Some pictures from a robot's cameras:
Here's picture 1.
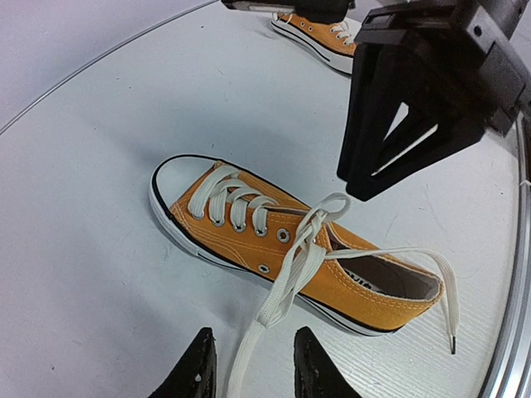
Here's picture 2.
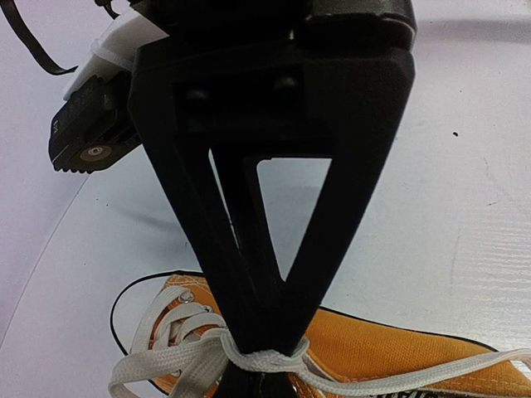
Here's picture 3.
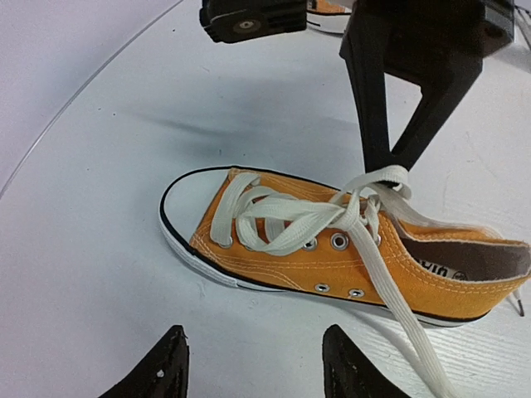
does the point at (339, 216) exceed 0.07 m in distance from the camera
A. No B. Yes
B

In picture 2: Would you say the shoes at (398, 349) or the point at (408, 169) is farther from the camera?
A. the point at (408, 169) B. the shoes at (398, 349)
A

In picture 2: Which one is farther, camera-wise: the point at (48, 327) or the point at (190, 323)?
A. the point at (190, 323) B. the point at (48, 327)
B

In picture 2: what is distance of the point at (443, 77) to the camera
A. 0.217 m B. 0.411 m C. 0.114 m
A

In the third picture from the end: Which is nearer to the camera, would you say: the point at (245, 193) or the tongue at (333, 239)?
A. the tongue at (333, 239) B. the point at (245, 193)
A

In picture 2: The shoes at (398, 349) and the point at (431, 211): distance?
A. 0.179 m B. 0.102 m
B

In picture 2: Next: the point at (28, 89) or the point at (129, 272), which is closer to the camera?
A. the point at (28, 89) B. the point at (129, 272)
B

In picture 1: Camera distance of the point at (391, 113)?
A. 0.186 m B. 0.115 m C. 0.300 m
B

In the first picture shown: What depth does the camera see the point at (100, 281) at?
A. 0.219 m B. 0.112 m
A

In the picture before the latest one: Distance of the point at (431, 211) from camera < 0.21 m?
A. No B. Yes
B

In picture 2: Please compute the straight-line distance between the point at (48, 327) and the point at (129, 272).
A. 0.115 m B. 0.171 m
B

